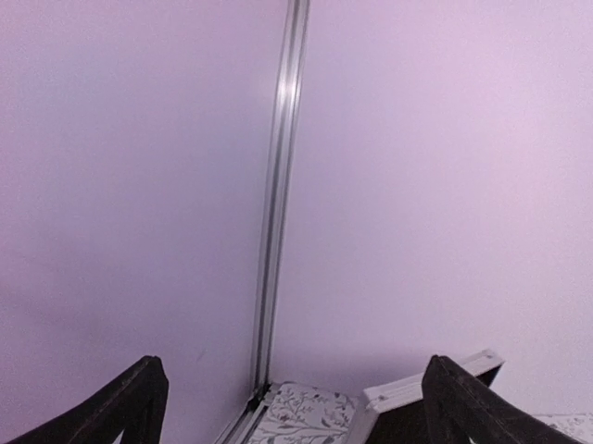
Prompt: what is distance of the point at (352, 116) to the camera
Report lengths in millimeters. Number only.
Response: 486

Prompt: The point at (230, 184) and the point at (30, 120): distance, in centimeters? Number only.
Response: 28.7

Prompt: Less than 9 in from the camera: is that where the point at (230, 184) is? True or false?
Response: False

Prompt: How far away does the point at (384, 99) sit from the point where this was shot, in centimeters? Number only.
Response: 46.7

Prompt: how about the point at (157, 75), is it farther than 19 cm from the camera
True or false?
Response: True

